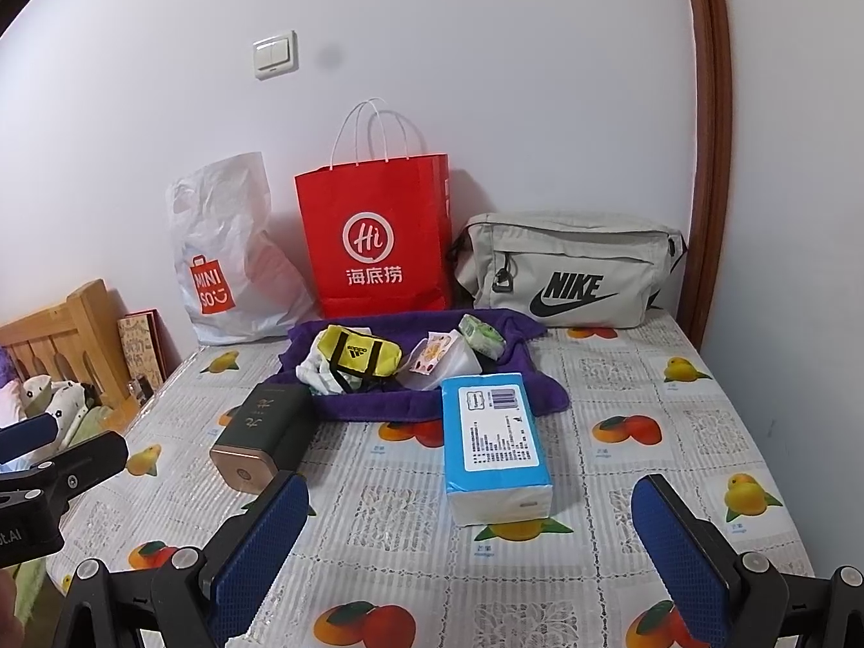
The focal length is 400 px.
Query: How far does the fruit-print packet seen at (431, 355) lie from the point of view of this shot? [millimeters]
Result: 514
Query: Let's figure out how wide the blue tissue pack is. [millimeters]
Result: 88
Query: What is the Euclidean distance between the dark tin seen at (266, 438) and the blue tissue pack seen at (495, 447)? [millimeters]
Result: 227
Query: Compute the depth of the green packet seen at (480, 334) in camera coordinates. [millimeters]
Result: 525
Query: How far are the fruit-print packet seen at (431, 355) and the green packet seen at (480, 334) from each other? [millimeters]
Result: 71
